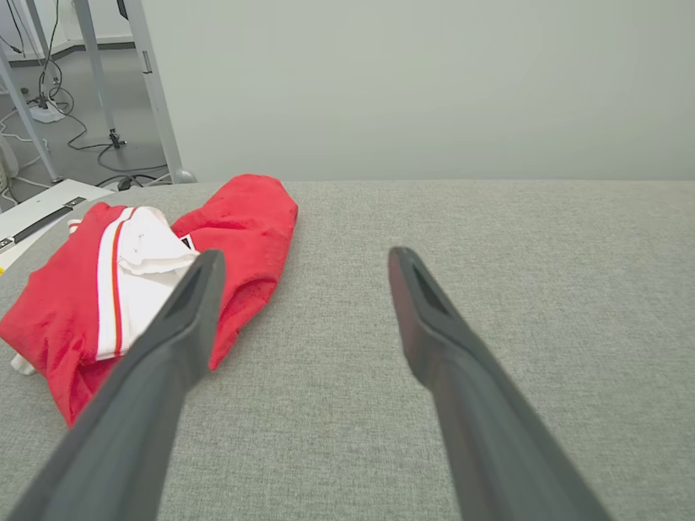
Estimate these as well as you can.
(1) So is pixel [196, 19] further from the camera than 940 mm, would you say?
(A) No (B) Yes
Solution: (A) No
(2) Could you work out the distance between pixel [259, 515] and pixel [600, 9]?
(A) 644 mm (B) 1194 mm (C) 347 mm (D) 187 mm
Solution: (A) 644 mm
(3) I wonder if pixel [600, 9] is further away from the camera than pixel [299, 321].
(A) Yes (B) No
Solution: (A) Yes
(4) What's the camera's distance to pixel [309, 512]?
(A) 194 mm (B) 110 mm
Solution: (A) 194 mm
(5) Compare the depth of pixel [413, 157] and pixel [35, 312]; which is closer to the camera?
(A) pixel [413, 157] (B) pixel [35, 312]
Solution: (B) pixel [35, 312]
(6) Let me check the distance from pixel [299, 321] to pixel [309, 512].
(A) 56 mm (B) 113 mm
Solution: (B) 113 mm
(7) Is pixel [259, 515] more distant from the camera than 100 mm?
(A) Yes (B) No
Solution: (A) Yes
